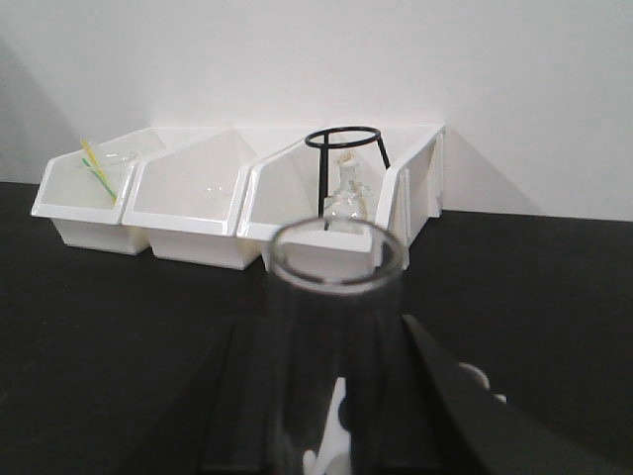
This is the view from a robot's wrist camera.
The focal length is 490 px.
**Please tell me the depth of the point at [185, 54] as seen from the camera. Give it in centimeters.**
71.4

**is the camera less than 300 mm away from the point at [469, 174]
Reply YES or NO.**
NO

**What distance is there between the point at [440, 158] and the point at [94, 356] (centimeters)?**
42.6

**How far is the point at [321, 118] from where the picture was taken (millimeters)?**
660

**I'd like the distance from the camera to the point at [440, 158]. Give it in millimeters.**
594

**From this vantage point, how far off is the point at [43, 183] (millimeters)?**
640

